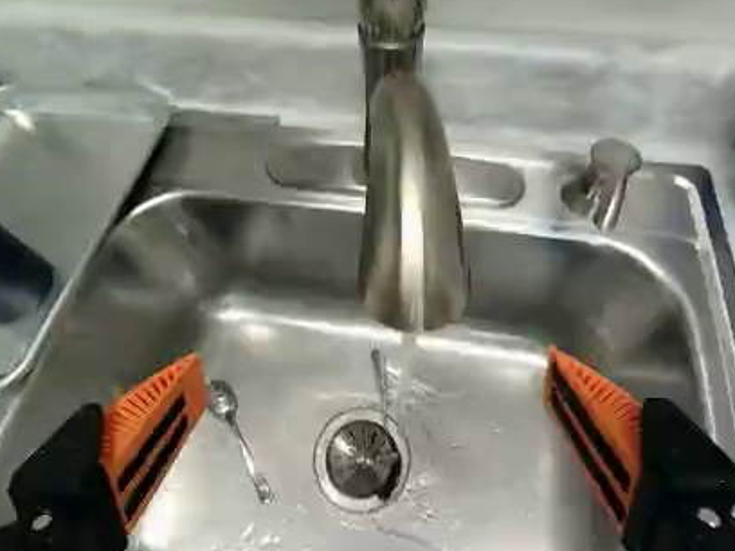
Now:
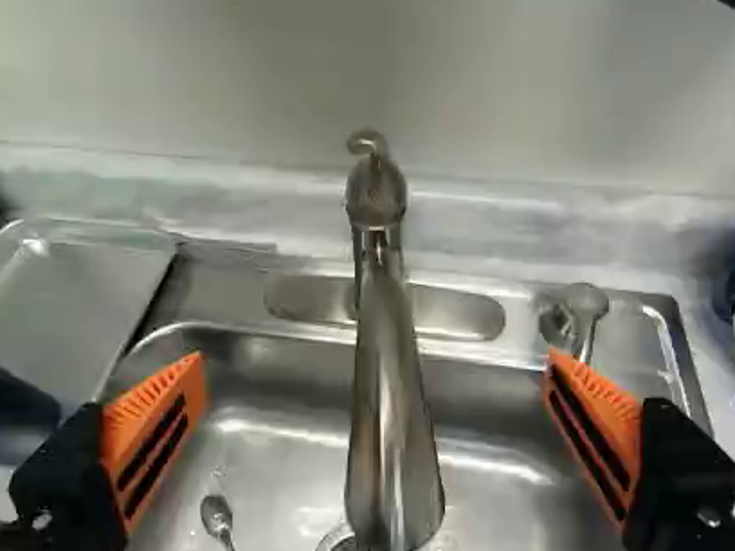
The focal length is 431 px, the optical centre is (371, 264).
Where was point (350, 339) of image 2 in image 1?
[358, 206]
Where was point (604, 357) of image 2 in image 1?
[630, 224]
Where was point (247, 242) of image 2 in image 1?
[247, 113]
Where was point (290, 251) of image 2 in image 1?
[294, 123]
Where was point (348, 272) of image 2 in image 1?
[357, 140]
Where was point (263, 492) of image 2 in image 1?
[268, 376]
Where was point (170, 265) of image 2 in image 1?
[164, 134]
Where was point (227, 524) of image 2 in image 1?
[232, 406]
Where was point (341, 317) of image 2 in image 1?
[350, 184]
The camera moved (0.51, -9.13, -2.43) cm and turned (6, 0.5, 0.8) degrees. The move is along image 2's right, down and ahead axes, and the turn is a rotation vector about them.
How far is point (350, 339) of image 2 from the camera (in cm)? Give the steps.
In image 1: (358, 206)
Lens distortion: small
With the camera's turn undone = (358, 206) rotated by (-6, -0.5, -0.8) degrees = (354, 252)
Parallax in y = 252 - 339 = -87 px
Pixels from centre = 252 - 264 = -12 px
Depth = (focal length · move down - pixels from centre · move ahead) / parallax = (431 · (-9.13) - (-12) · (-2.43)) / (-87) = (-3935.03 - 29.16) / (-87) = -3964.19 / (-87) = 45.6 cm
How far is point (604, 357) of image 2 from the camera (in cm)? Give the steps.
In image 1: (630, 224)
Lens distortion: small
With the camera's turn undone = (630, 224) rotated by (-6, -0.5, -0.8) degrees = (623, 266)
Parallax in y = 266 - 357 = -91 px
Pixels from centre = 266 - 264 = 2 px
Depth = (focal length · move down - pixels from centre · move ahead) / parallax = (431 · (-9.13) - 2 · (-2.43)) / (-91) = (-3935.03 - (-4.86)) / (-91) = -3930.17 / (-91) = 43.2 cm
